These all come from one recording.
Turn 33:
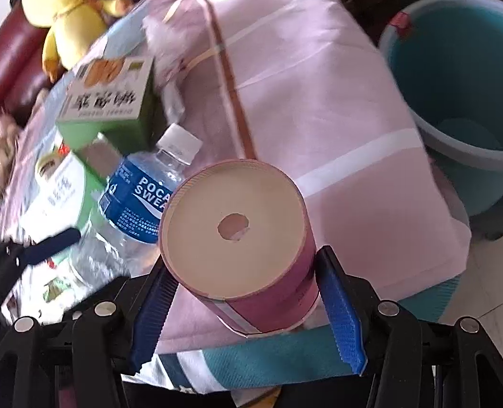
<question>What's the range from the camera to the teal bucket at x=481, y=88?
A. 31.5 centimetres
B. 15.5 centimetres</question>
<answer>A.</answer>
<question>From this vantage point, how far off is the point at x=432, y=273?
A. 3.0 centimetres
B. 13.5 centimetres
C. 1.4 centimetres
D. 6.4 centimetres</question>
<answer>B.</answer>
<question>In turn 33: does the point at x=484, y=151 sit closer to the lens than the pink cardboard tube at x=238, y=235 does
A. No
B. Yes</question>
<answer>A.</answer>
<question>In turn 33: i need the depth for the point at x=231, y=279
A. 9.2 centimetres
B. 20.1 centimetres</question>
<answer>A.</answer>
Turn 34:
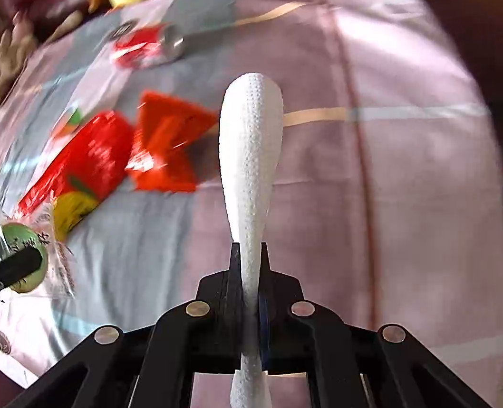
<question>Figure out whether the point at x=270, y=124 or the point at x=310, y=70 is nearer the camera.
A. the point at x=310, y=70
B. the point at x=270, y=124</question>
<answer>B.</answer>
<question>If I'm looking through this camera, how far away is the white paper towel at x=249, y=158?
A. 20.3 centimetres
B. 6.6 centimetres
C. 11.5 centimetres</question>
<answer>C.</answer>
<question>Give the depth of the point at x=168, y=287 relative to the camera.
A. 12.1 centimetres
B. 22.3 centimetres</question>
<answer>B.</answer>
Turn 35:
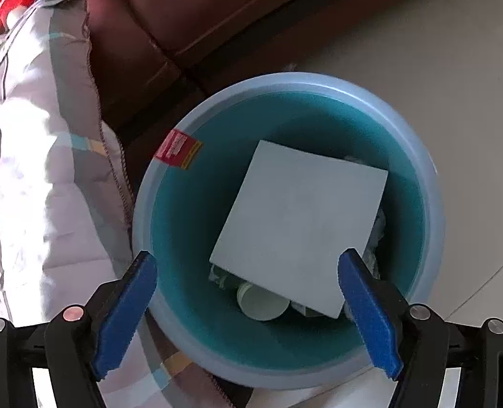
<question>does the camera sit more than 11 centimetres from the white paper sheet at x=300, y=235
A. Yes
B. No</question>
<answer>A.</answer>
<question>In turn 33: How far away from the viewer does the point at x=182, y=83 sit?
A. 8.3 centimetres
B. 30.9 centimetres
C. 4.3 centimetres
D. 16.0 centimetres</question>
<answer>B.</answer>
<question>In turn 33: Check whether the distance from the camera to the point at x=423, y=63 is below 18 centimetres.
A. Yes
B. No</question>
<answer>B.</answer>
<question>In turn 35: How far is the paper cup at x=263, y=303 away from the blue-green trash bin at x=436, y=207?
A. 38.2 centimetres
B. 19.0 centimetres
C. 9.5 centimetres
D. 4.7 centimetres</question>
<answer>B.</answer>
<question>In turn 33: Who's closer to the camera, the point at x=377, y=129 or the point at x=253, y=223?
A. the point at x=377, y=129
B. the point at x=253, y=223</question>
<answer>B.</answer>
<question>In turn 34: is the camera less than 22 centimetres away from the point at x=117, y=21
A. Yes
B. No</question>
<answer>B.</answer>
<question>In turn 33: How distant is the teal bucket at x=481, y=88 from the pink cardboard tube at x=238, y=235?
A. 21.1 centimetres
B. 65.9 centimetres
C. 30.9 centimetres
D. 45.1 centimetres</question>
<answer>D.</answer>
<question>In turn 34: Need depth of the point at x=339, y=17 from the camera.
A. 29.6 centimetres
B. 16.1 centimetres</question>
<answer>A.</answer>
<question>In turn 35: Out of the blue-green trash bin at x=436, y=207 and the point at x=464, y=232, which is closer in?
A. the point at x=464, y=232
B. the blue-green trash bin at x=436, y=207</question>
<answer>B.</answer>
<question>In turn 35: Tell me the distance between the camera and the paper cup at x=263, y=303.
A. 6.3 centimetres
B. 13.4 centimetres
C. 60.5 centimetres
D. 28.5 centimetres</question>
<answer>D.</answer>
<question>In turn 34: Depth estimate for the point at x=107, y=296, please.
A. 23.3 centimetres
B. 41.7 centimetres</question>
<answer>A.</answer>
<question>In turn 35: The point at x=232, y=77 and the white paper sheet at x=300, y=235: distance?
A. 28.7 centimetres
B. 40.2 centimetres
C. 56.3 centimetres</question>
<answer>B.</answer>
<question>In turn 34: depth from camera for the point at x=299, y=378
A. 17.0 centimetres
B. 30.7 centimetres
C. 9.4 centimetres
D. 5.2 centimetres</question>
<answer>A.</answer>
